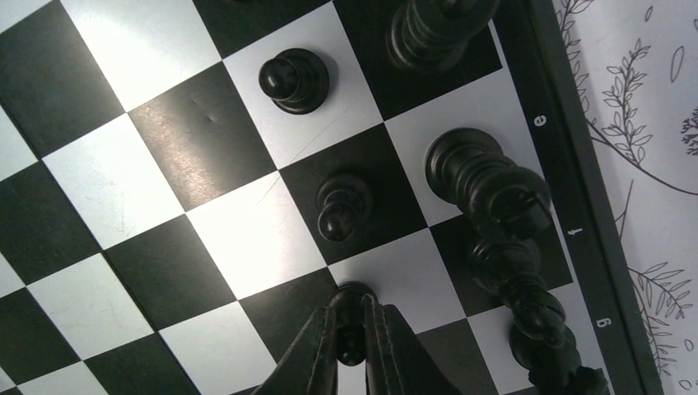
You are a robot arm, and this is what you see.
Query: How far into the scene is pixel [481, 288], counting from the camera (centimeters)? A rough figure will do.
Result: 10 cm.
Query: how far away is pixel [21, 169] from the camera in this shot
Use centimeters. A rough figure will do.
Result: 10 cm.
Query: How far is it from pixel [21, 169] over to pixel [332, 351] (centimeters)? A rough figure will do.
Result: 11 cm.
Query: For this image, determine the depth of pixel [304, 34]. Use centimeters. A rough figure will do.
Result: 9 cm.
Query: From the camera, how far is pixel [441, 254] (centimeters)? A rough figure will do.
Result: 10 cm.
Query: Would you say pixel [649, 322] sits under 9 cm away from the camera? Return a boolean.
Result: False
